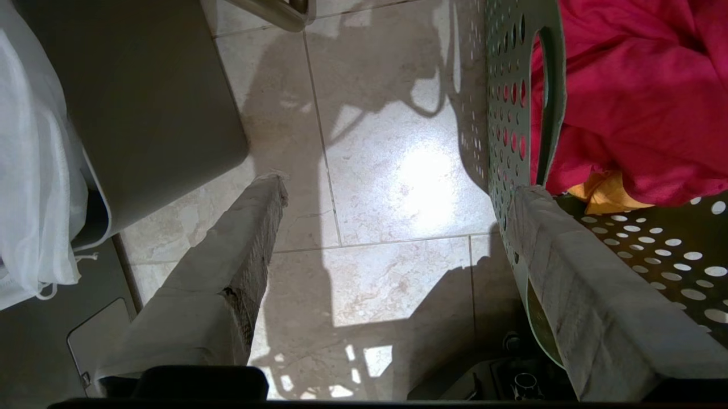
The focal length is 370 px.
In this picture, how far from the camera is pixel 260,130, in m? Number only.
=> 0.603
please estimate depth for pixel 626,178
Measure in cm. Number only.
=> 34.8
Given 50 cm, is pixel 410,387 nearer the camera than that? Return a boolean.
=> false
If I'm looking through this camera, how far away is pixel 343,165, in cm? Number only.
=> 60.4
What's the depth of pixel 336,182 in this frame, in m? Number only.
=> 0.618
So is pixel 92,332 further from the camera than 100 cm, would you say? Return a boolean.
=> false
